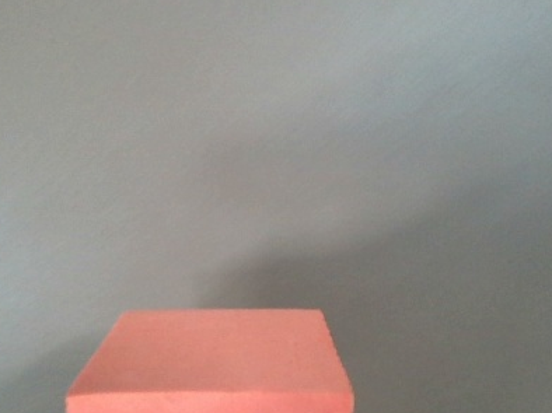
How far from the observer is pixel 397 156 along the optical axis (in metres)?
0.263

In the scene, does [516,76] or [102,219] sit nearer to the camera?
[102,219]

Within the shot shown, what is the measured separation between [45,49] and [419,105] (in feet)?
0.564

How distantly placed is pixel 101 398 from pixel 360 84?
0.195 meters

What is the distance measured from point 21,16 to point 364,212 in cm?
17.6

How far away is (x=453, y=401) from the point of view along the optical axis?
0.266 m

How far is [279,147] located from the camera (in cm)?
25.5

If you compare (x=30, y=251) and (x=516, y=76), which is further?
(x=516, y=76)

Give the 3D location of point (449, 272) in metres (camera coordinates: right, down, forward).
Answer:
(0.084, 0.033, 0.267)

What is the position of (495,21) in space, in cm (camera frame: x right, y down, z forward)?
(10.4, -8.7, 27.1)

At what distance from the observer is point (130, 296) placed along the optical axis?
24.4 centimetres

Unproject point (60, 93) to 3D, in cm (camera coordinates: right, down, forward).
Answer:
(-9.5, -5.0, 24.0)

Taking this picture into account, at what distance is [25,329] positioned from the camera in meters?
0.236

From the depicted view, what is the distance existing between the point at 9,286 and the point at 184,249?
0.080 m

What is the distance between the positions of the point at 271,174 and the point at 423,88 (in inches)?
3.28

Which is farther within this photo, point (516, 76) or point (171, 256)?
point (516, 76)

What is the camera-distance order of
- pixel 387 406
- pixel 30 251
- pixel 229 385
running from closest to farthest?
pixel 229 385 < pixel 30 251 < pixel 387 406

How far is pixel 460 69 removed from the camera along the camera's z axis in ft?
0.880

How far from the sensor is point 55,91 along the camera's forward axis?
0.788 feet

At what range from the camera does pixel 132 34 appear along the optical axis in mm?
245

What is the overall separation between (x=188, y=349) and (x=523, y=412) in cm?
21.4

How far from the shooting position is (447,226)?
26.7 centimetres

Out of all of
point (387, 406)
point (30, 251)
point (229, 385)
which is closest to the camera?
point (229, 385)
